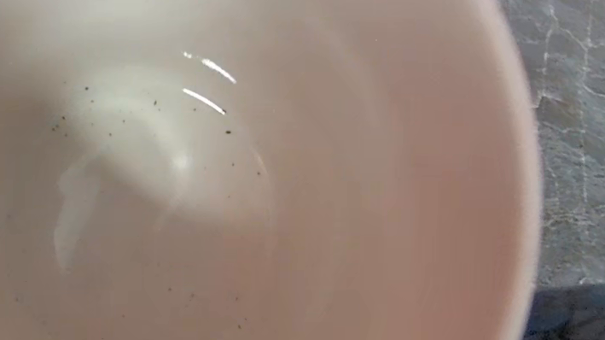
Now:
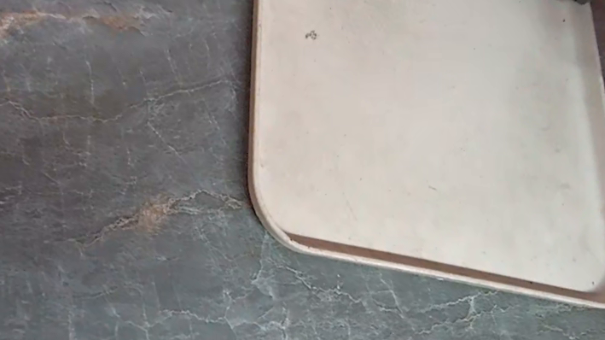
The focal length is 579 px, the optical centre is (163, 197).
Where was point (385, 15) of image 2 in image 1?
out of view
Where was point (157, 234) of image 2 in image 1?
out of view
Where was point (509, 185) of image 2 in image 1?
out of view
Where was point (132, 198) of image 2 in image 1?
out of view
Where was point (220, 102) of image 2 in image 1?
out of view
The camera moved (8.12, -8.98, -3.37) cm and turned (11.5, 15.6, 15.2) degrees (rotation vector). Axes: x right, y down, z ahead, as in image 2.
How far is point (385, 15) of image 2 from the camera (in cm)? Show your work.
Match in image 1: out of view, so can't triangulate
Estimated depth ≈ 36.9 cm
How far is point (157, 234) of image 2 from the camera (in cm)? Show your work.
Match in image 1: out of view, so can't triangulate
Estimated depth ≈ 28.2 cm
